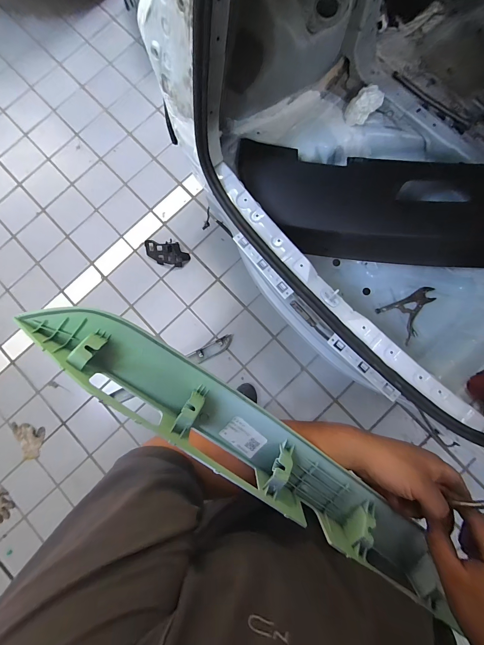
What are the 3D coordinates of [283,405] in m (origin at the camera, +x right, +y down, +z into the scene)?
(0.211, 0.416, 1.435)

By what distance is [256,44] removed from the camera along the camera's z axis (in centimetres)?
80.6

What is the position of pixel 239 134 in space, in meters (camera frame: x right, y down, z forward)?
(-0.008, -0.666, 1.010)

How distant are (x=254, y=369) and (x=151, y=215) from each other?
1005 mm

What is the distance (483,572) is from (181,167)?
1793mm

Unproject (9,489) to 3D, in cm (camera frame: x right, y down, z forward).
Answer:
(-117.0, 83.9, 143.7)

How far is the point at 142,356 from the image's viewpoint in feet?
0.933

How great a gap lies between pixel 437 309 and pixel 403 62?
90.5 cm

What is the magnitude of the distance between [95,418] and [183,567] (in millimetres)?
1494

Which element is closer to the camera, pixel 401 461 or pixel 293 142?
pixel 401 461

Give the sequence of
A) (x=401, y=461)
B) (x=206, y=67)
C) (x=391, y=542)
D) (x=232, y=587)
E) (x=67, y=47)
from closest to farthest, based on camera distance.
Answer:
(x=232, y=587) → (x=401, y=461) → (x=391, y=542) → (x=206, y=67) → (x=67, y=47)

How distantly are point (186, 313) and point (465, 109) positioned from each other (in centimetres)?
139.0

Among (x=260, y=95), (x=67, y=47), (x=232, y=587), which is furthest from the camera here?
(x=67, y=47)

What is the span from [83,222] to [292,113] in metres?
1.235

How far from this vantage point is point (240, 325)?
4.801ft

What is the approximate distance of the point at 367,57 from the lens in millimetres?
1006

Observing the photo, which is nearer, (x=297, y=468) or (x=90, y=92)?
(x=297, y=468)

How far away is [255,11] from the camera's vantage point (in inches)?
29.62

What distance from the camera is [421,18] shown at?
1149 millimetres

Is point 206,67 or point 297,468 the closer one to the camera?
point 297,468

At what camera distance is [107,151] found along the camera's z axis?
1633mm

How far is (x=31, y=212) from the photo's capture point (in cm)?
160.5

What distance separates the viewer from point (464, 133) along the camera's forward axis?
3.207 feet
